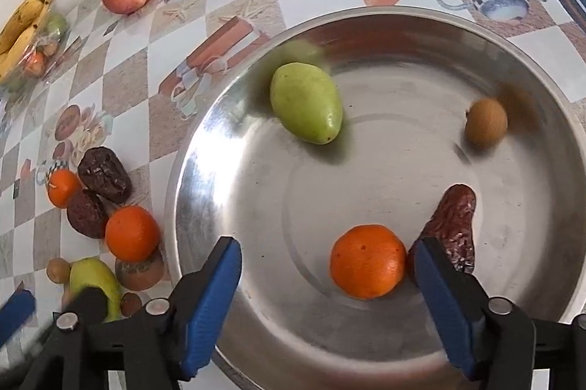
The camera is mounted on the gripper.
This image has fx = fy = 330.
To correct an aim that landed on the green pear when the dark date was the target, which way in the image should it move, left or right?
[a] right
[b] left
a
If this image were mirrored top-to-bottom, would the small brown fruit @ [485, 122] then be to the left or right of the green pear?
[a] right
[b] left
a
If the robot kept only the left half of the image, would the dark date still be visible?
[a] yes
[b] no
b
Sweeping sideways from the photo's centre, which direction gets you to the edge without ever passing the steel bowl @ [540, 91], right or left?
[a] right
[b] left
b
